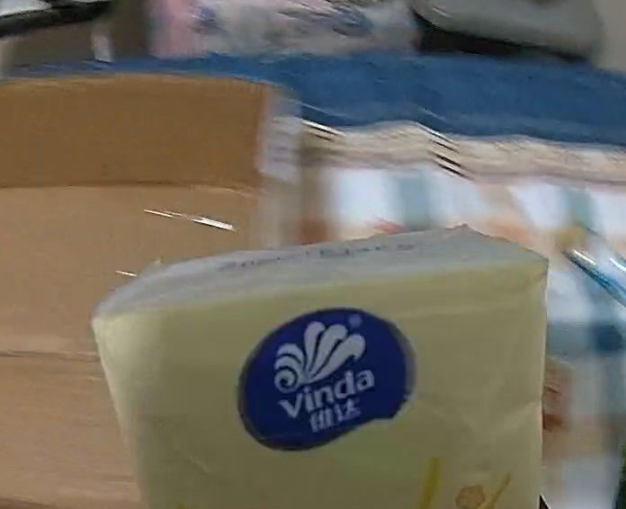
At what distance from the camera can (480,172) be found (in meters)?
0.394

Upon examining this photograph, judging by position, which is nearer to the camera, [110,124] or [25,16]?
[110,124]

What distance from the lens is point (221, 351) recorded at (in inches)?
2.81

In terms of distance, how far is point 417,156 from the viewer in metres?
0.391

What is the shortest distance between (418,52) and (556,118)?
0.705m

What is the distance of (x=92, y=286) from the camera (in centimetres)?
32.9

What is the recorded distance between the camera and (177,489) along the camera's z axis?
2.93 inches

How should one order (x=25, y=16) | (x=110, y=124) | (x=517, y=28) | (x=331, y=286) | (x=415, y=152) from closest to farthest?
1. (x=331, y=286)
2. (x=110, y=124)
3. (x=415, y=152)
4. (x=25, y=16)
5. (x=517, y=28)

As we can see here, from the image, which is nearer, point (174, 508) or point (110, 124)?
point (174, 508)

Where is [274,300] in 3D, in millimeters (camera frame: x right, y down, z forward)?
(-5, 6, 71)

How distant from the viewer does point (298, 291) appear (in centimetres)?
7.1

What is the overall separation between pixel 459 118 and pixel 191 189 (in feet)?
0.689

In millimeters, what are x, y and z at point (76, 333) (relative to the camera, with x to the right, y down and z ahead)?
(-147, 45, 317)

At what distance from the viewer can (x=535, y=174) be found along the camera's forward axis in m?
0.401

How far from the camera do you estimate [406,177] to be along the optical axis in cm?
38.3

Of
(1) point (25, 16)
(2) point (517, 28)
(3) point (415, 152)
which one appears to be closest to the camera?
(3) point (415, 152)

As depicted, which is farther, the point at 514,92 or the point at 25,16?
the point at 25,16

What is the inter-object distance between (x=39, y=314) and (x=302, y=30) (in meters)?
0.840

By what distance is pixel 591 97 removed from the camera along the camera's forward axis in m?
0.443

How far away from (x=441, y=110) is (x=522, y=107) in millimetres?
75

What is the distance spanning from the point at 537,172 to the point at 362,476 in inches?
14.97

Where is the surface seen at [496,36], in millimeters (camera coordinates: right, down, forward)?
(332, -419, 940)
